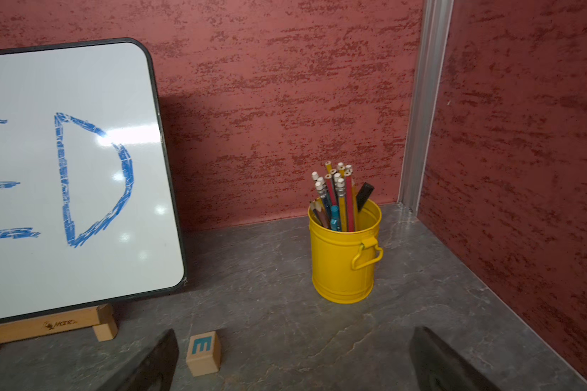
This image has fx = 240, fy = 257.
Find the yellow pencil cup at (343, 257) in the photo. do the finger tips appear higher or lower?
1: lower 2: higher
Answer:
1
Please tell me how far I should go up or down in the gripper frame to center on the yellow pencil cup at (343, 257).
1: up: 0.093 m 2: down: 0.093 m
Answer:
2
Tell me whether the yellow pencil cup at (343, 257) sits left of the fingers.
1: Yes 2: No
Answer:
2
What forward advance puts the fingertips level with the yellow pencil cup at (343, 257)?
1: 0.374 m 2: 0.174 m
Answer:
2
